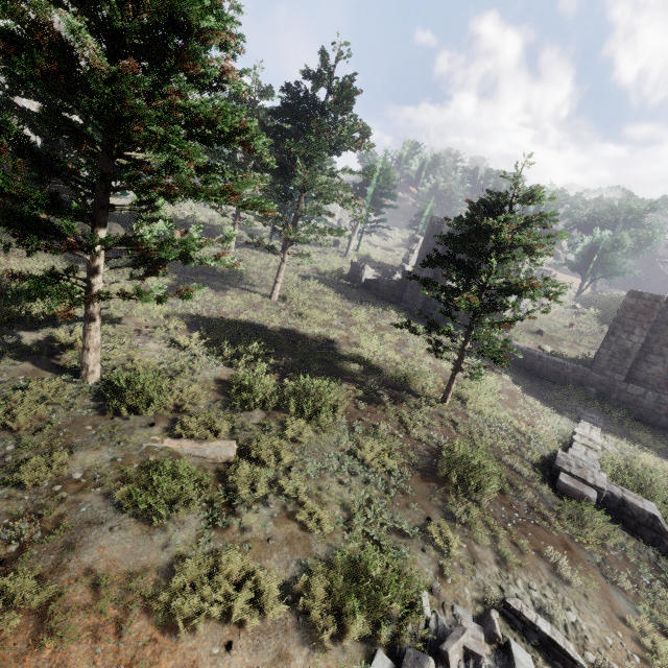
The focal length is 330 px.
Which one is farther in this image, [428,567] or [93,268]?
[93,268]

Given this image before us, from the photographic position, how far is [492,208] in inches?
381

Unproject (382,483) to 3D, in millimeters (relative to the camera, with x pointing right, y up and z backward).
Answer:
(1144, -3531, -7875)

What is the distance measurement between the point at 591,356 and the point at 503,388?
1293 cm

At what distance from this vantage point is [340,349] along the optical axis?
13977 millimetres

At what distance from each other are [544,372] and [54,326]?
2159 cm

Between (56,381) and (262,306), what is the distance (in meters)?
9.40

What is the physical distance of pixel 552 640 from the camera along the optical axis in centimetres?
543

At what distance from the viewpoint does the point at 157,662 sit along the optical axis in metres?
3.93

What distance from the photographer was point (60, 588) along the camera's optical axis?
14.1 feet

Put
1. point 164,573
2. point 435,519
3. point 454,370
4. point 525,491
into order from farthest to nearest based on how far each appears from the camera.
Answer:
point 454,370 → point 525,491 → point 435,519 → point 164,573

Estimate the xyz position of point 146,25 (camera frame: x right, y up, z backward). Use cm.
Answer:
(-323, 532, -576)

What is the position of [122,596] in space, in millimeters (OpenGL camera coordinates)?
(-2712, -3368, -4285)

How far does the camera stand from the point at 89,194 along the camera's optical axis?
729 cm

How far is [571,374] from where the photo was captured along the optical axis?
57.5 ft

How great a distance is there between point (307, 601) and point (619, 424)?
16.7 m

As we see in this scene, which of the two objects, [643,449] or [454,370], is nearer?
[454,370]

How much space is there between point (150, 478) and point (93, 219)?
566 centimetres

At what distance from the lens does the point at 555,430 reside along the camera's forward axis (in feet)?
43.3

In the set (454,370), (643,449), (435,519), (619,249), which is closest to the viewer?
(435,519)

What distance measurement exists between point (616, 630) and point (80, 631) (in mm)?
8559

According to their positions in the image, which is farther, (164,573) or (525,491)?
(525,491)

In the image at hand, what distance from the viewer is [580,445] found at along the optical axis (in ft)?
38.3
